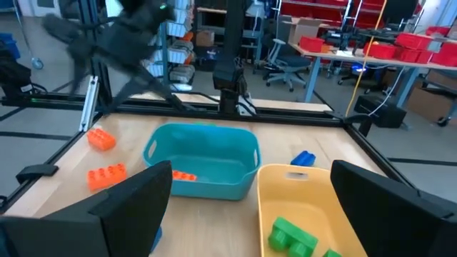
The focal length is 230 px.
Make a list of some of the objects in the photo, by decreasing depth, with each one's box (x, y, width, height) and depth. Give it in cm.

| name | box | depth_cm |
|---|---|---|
| cardboard box | [196, 31, 18, 16] | 381.9 |
| office chair | [266, 39, 45, 53] | 351.0 |
| cardboard box | [407, 87, 50, 38] | 297.4 |
| cardboard box | [284, 18, 39, 26] | 259.6 |
| red storage bin | [431, 53, 26, 14] | 244.2 |
| red storage bin | [363, 44, 33, 15] | 238.1 |
| red storage bin | [299, 36, 25, 16] | 237.3 |
| red storage bin | [395, 46, 26, 17] | 236.6 |
| red storage bin | [416, 51, 18, 13] | 236.3 |
| red storage bin | [396, 33, 36, 17] | 234.5 |
| blue toy block | [291, 151, 25, 15] | 50.8 |
| orange toy block | [87, 128, 29, 23] | 50.8 |
| teal plastic bin | [144, 124, 117, 77] | 50.0 |
| orange toy block | [173, 170, 24, 11] | 41.7 |
| yellow plastic bin | [258, 164, 108, 93] | 40.3 |
| orange toy block | [87, 163, 40, 28] | 40.2 |
| green toy block | [268, 217, 50, 40] | 32.4 |

